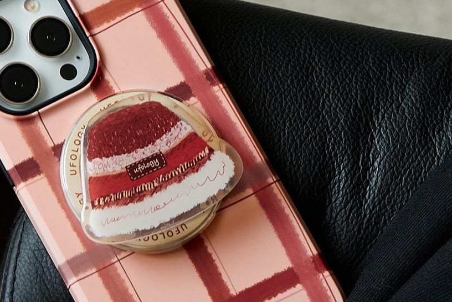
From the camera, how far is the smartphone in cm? 38.8 cm
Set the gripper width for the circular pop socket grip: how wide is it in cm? 5.8 cm
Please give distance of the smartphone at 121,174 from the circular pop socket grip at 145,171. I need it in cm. 0.8 cm
